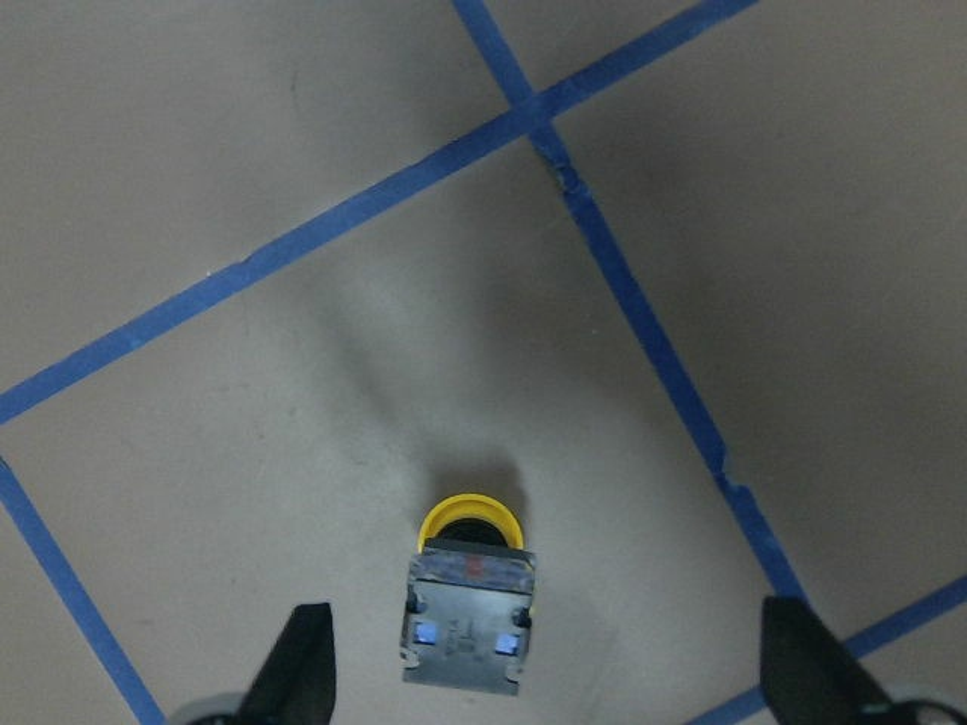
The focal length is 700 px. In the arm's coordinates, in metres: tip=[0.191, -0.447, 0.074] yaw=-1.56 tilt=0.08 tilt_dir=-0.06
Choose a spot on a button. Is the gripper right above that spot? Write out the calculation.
Button: pixel (467, 603)
Going straight down, the gripper lands at: (531, 561)
Offset right in the picture: about -0.019 m
Offset up in the picture: about -0.008 m
Picture right, in the arm's axes = (cos(yaw), sin(yaw)) = (cos(-1.56), sin(-1.56)) = (0.011, -1.000)
Picture up, in the arm's axes = (-sin(yaw), cos(yaw)) = (1.000, 0.011)
Move = offset right * picture right + offset up * picture up = -0.019 * (0.011, -1.000) + (-0.008) * (1.000, 0.011) = (-0.008, 0.019) m
Target = tip + move = (0.191, -0.447) + (-0.008, 0.019) = (0.183, -0.428) m
Distance to move = sqrt((-0.008)^2 + 0.019^2) = 0.021 m
Lined up (within 0.02 m)? 0.021 >= 0.02, so no
